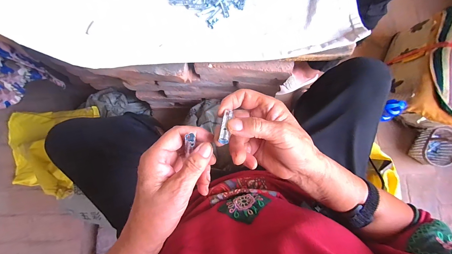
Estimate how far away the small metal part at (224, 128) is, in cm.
21.0
